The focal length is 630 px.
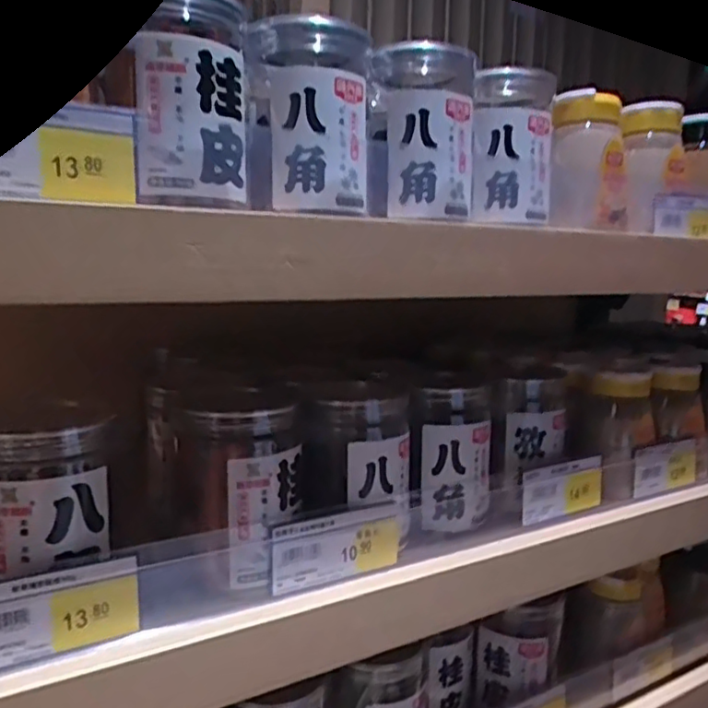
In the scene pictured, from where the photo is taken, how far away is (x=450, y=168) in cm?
35.8

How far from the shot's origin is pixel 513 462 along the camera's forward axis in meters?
0.442

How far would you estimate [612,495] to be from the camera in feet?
1.560

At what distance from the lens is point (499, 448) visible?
1.426 ft

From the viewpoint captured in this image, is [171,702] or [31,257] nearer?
[31,257]

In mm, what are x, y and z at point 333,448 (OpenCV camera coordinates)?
(-12, 56, 372)

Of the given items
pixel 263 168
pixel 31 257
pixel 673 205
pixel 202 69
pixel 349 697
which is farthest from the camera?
pixel 673 205

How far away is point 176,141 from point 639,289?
0.312 m

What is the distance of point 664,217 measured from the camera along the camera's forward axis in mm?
447

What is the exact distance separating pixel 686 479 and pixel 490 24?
15.05 inches

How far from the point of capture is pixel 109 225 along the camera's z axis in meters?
0.252

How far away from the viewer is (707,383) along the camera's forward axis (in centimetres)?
57.1

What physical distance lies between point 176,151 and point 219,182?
0.077ft

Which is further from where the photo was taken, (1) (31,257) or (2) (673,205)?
(2) (673,205)

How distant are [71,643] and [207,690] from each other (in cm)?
7.5

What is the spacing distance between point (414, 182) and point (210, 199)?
0.120 metres

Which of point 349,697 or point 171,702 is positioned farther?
point 349,697

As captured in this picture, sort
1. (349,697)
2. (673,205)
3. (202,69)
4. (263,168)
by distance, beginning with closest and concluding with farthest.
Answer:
(202,69) → (263,168) → (349,697) → (673,205)

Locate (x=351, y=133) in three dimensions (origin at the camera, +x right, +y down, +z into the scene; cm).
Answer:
(-0.1, -11.6, 32.9)

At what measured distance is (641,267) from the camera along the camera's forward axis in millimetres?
415

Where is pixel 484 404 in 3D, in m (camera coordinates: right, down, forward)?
(0.089, 0.034, 0.428)

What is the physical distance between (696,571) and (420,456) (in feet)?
1.233

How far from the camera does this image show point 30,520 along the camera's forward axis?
11.04 inches
